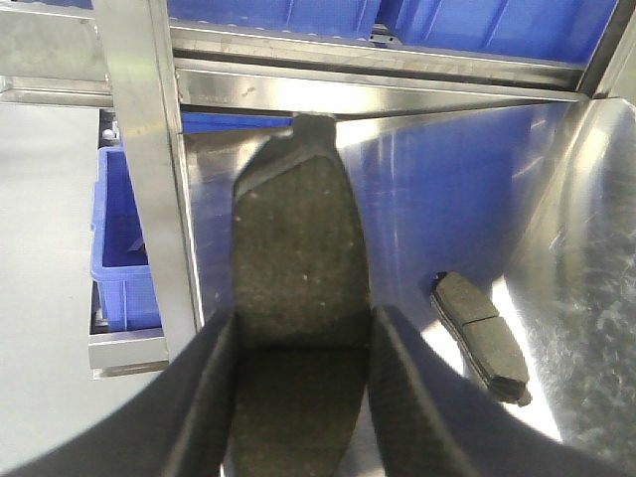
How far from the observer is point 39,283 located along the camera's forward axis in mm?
1382

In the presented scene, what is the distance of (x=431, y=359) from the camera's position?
0.09m

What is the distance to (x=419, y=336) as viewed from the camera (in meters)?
0.10

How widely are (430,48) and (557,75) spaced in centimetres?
20.8

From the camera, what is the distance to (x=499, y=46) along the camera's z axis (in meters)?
0.70

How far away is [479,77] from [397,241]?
1.170 feet

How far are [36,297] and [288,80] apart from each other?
113.0 cm

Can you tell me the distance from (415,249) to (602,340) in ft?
0.50

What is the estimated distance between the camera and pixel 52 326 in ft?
4.18

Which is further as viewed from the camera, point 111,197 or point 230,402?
point 111,197

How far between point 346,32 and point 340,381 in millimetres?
630

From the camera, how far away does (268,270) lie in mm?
110

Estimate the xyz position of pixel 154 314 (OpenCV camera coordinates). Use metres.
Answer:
(-0.280, 0.180, 0.910)

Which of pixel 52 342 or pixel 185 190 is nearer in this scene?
pixel 185 190

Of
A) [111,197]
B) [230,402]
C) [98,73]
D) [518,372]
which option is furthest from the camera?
[111,197]

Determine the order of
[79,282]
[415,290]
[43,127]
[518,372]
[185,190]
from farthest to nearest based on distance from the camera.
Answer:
[43,127] > [79,282] > [185,190] > [415,290] > [518,372]

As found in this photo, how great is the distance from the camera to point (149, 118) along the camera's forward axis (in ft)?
1.68

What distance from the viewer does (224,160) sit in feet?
1.65

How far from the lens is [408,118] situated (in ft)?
1.98

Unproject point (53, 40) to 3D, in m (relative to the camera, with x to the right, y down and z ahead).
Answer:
(-0.247, -0.173, 0.483)

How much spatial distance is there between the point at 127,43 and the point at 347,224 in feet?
1.38

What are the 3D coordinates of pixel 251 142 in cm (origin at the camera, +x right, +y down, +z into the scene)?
(-5.9, -8.2, 53.7)

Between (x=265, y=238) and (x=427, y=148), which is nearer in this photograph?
(x=265, y=238)
